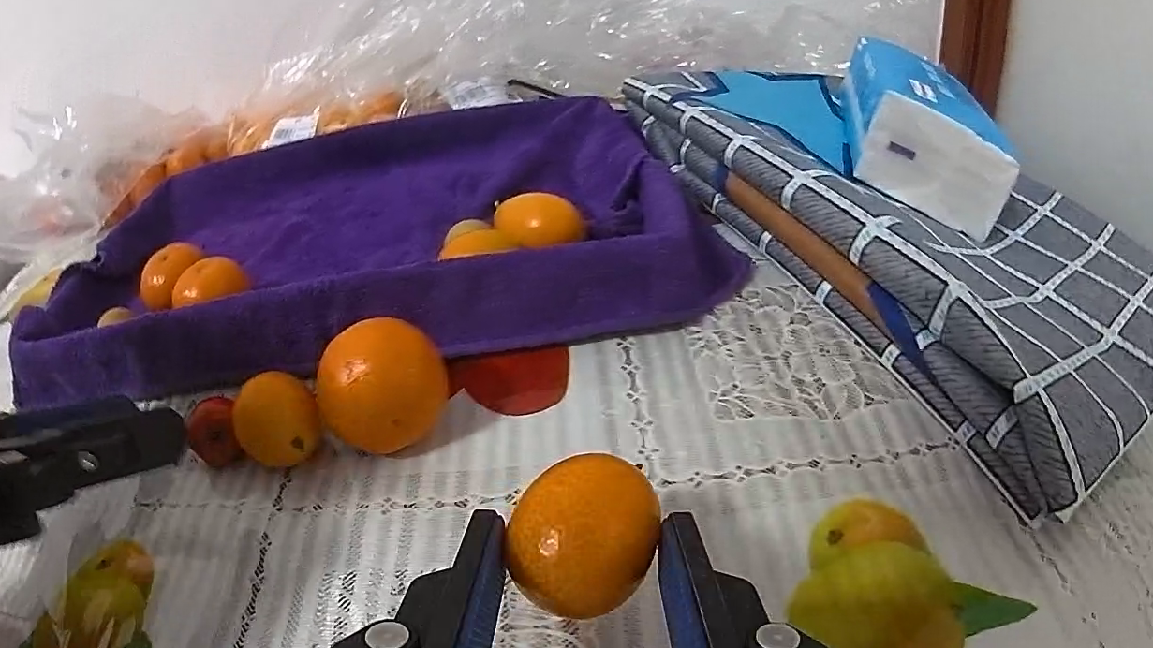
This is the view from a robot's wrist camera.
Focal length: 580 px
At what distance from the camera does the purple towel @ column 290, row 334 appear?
approximately 20.0 cm
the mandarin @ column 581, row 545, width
approximately 2.9 cm
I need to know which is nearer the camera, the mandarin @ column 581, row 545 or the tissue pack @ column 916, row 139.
the mandarin
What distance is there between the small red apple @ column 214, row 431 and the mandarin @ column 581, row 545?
approximately 14.8 cm
